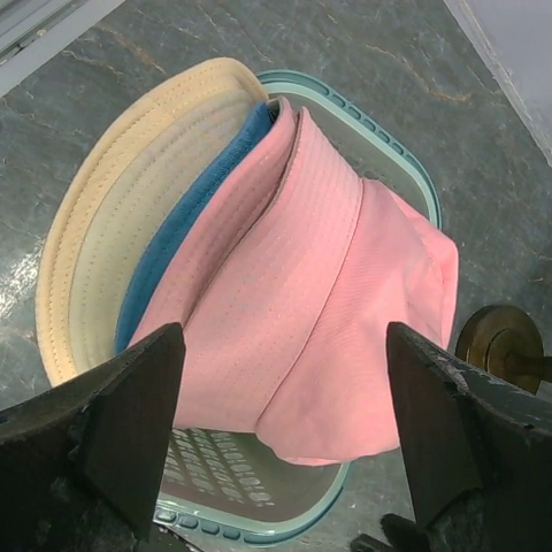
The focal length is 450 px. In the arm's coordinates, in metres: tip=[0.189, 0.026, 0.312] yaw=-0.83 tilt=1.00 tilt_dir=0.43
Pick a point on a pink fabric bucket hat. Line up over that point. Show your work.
Pink fabric bucket hat: pixel (286, 282)
Going straight down, the gripper lands at: (233, 325)
Gap right in the image ≈ 0.023 m
Gap up in the image ≈ 0.019 m
Image right, in the arm's axes = (cos(yaw), sin(yaw)) = (cos(-0.83), sin(-0.83)) = (0.675, -0.738)
Image up, in the arm's axes = (-sin(yaw), cos(yaw)) = (0.738, 0.675)
Move = gap right · image right + gap up · image up = 0.023 · (0.675, -0.738) + 0.019 · (0.738, 0.675) = (0.030, -0.004) m
Goal = tip + move = (0.189, 0.026) + (0.030, -0.004) = (0.219, 0.022) m
Length of the move = √(0.030² + (-0.004)²) = 0.030 m
Lined up already (within 0.02 m)? 0.030 ≥ 0.02, so no
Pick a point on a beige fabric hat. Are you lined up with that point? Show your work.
Beige fabric hat: pixel (171, 132)
Going straight down, the gripper lands at: (233, 325)
Gap right in the image ≈ -0.021 m
Gap up in the image ≈ 0.092 m
Image right, in the arm's axes = (cos(yaw), sin(yaw)) = (cos(-0.83), sin(-0.83)) = (0.675, -0.738)
Image up, in the arm's axes = (-sin(yaw), cos(yaw)) = (0.738, 0.675)
Move = gap right · image right + gap up · image up = -0.021 · (0.675, -0.738) + 0.092 · (0.738, 0.675) = (0.054, 0.078) m
Goal = tip + move = (0.189, 0.026) + (0.054, 0.078) = (0.243, 0.104) m
Length of the move = √(0.054² + 0.078²) = 0.095 m
Lined up (within 0.02 m)? 0.095 ≥ 0.02, so no
